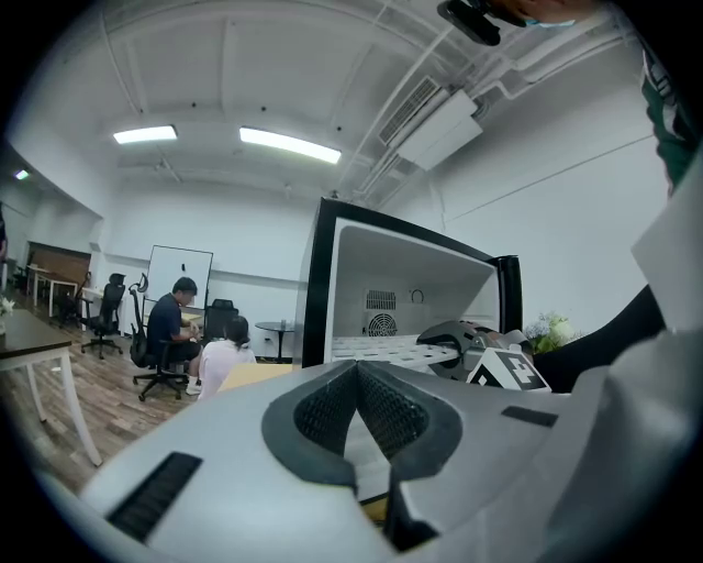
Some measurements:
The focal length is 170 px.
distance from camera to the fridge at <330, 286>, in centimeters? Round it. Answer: 17 centimeters
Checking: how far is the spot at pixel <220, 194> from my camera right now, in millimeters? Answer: 2353 millimeters
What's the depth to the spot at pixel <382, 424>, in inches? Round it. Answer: 3 inches
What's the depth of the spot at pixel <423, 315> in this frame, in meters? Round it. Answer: 0.47 meters
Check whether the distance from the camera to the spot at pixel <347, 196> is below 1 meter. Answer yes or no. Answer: No
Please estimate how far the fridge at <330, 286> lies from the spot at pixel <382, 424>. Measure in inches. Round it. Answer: 5 inches
